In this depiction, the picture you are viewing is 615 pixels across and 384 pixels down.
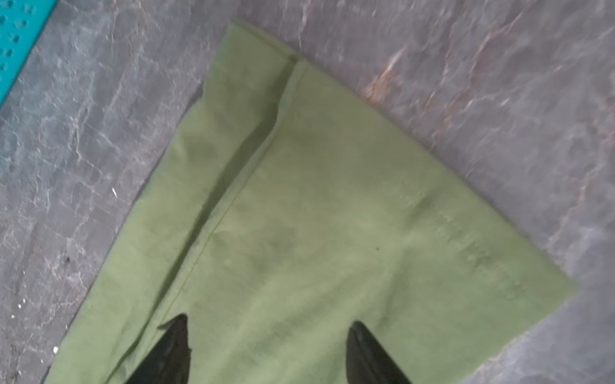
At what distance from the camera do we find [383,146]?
0.492ft

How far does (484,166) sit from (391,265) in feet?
0.201

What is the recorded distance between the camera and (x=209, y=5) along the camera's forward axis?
0.500 feet

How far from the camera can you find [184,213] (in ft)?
0.575

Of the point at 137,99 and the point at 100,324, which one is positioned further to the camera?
the point at 100,324

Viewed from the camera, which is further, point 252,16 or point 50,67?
point 50,67

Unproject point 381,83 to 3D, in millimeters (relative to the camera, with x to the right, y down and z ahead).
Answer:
(35, -50, 146)

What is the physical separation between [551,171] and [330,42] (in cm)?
11.2

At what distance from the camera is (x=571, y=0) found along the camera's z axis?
129 mm

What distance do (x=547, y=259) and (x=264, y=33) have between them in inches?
6.55

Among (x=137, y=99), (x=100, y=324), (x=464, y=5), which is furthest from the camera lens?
(x=100, y=324)

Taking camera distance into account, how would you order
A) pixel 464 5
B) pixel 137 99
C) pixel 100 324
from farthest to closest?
pixel 100 324 > pixel 137 99 > pixel 464 5

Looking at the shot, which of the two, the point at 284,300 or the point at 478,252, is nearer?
the point at 478,252

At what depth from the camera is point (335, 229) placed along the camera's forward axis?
0.527 ft

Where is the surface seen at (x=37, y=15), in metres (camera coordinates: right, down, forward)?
(-0.172, -0.106, 0.159)

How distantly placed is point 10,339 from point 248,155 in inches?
10.14

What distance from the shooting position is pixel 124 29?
0.163 metres

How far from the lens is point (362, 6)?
5.55 inches

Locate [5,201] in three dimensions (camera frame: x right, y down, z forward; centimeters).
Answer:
(-23.6, 0.7, 20.2)

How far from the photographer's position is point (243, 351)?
0.598ft

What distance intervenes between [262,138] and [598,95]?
14.6cm

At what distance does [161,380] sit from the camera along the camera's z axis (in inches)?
2.71

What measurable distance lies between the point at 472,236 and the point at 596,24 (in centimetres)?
9.4
